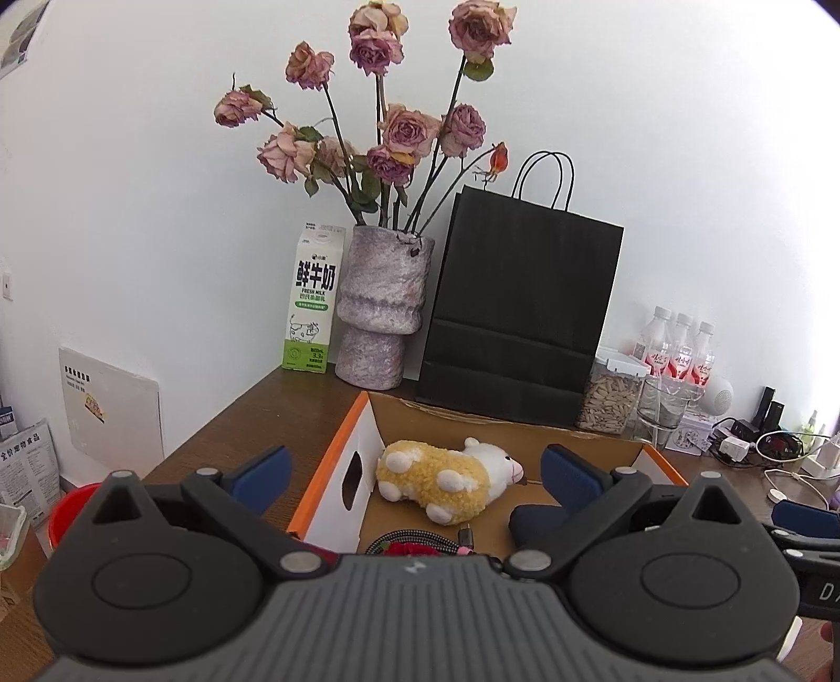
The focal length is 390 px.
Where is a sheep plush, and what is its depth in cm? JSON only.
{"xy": [453, 484], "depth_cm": 30.0}
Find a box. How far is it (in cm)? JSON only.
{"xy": [316, 268], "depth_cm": 57.7}
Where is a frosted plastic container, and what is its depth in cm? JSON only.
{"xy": [617, 377], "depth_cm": 56.9}
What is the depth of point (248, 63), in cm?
57.6
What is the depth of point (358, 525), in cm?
28.8
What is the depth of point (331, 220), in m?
0.649
